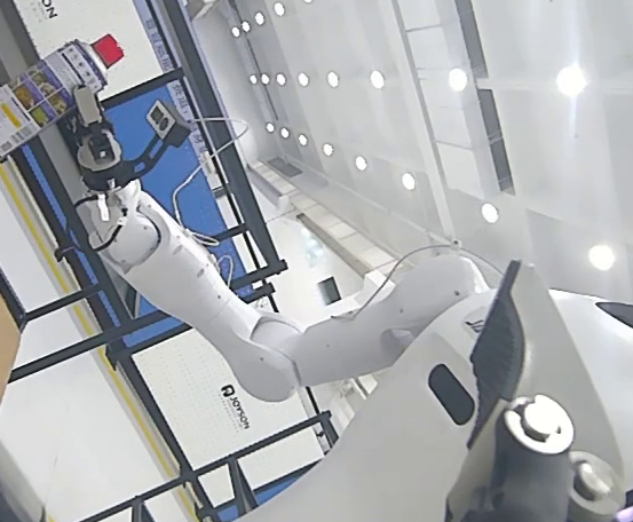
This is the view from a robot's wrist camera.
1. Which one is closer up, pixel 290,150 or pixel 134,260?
pixel 134,260
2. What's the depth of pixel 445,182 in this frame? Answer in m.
6.82m
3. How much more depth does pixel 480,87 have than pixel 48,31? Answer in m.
3.27m
